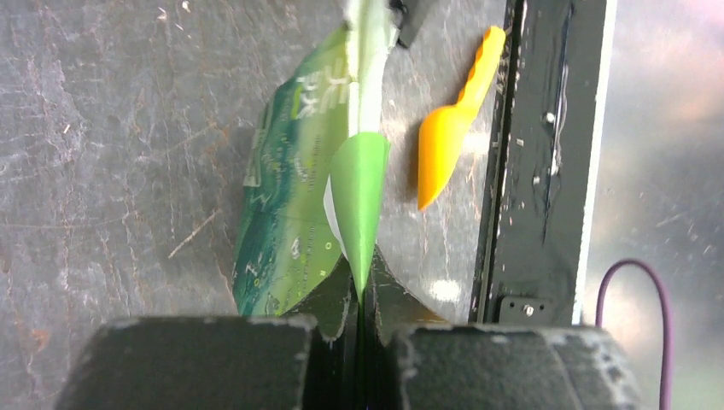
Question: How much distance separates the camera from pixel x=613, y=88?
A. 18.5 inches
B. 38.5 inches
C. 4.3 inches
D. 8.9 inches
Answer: A

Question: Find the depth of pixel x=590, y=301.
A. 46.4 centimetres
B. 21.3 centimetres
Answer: A

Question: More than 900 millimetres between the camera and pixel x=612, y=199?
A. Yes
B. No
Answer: B

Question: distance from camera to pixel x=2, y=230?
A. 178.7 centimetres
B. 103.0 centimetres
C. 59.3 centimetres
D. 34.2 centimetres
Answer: D

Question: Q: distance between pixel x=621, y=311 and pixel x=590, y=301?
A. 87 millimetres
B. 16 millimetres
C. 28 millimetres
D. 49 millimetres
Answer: D

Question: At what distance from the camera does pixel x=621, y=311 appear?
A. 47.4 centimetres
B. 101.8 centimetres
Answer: A

